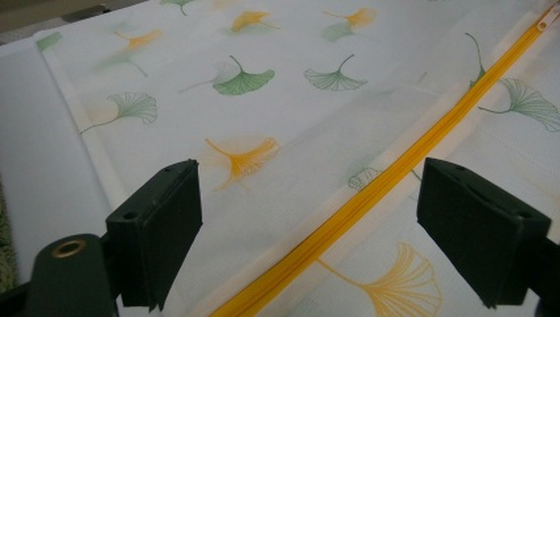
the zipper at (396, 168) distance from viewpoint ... 184mm
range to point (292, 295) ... 138mm
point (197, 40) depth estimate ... 311mm
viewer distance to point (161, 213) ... 70mm
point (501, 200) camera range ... 69mm
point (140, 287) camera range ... 64mm
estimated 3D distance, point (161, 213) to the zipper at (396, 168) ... 154mm
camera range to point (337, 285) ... 139mm
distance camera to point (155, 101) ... 244mm
